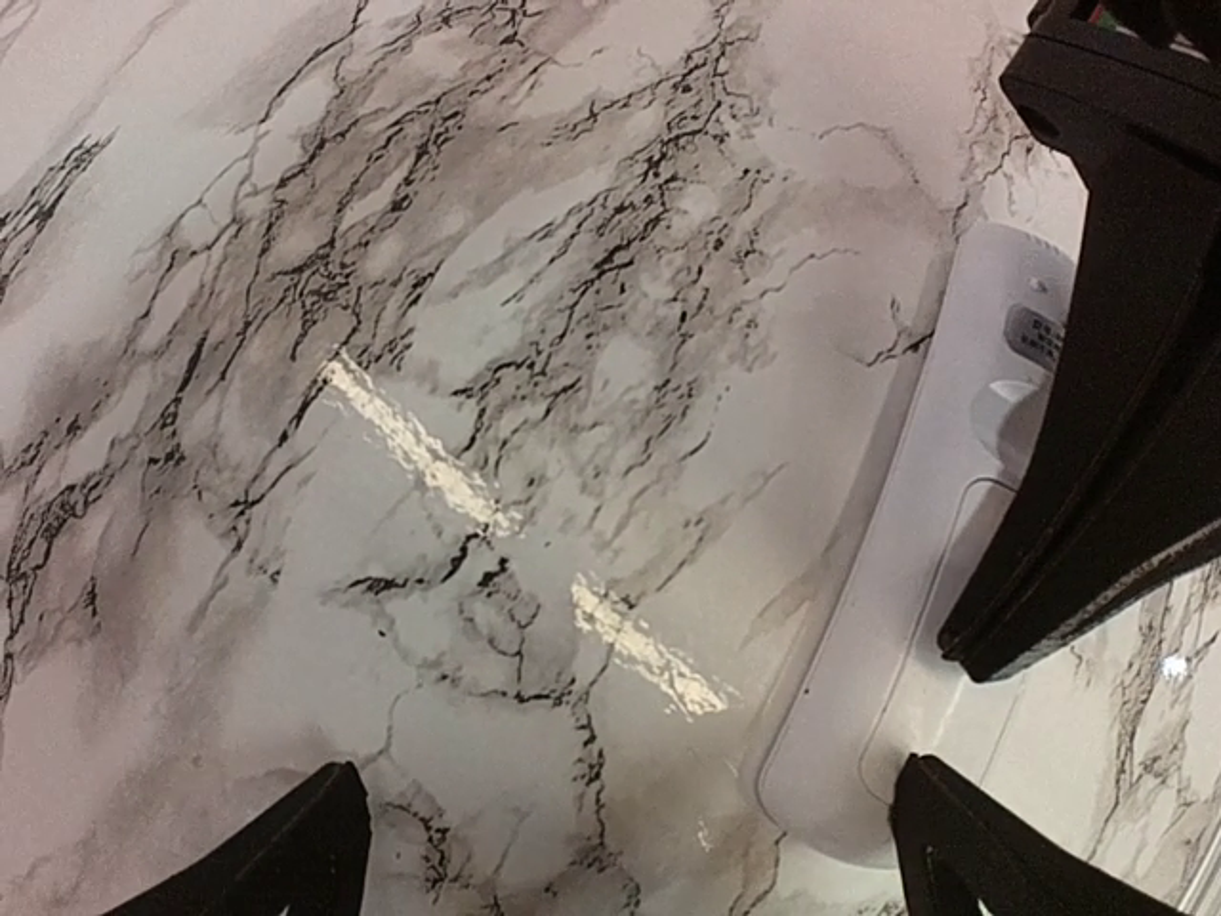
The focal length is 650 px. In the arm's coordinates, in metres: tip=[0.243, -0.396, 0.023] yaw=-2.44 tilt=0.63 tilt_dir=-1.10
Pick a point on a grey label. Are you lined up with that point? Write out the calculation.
Grey label: at (1033, 334)
Going straight down, the gripper lands at: (615, 780)
Offset right in the picture: about 0.084 m
Offset up in the picture: about 0.082 m
Picture right, in the arm's axes = (cos(yaw), sin(yaw)) = (cos(-2.44), sin(-2.44)) = (-0.764, -0.645)
Picture up, in the arm's axes = (-sin(yaw), cos(yaw)) = (0.645, -0.764)
Move = offset right * picture right + offset up * picture up = 0.084 * (-0.764, -0.645) + 0.082 * (0.645, -0.764) = (-0.011, -0.117) m
Target = tip + move = (0.243, -0.396) + (-0.011, -0.117) = (0.232, -0.513) m
Length of the move = sqrt((-0.011)^2 + (-0.117)^2) = 0.118 m
Lined up (within 0.02 m)? 0.118 >= 0.02, so no
